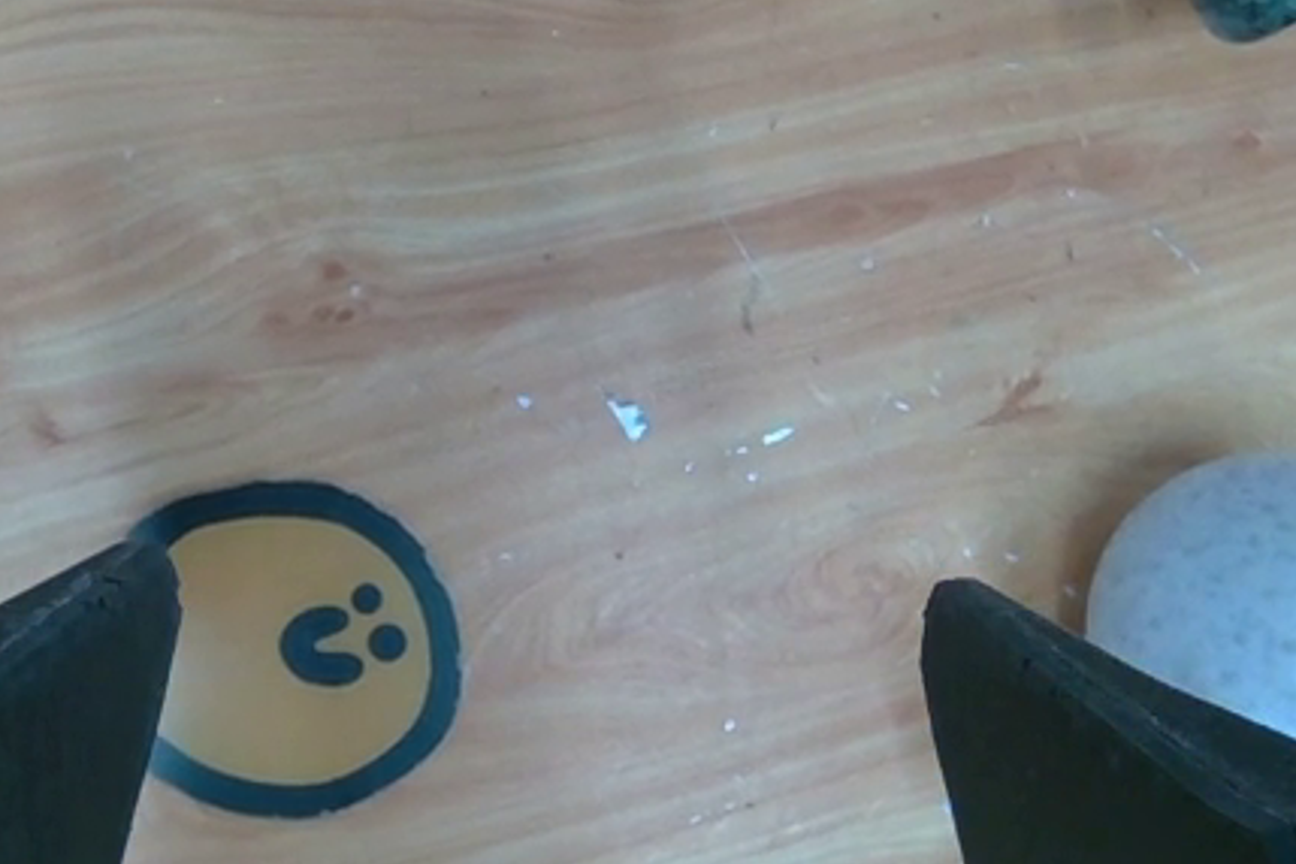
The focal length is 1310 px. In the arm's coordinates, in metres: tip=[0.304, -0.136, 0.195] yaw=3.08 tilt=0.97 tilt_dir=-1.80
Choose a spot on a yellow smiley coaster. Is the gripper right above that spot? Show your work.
Yellow smiley coaster: at (309, 702)
Where the gripper would land: (382, 554)
Gap right in the picture ≈ -0.017 m
Gap up in the picture ≈ -0.036 m
Picture right, in the arm's axes = (cos(yaw), sin(yaw)) = (cos(3.08), sin(3.08)) = (-0.998, 0.062)
Picture up, in the arm's axes = (-sin(yaw), cos(yaw)) = (-0.062, -0.998)
Move = gap right × picture right + gap up × picture up = -0.017 × (-0.998, 0.062) + (-0.036) × (-0.062, -0.998) = (0.019, 0.035) m
Target = tip + move = (0.304, -0.136) + (0.019, 0.035) = (0.323, -0.101) m
Distance to move = √(0.019² + 0.035²) = 0.040 m
Lined up (within 0.02 m)? 0.040 ≥ 0.02, so no
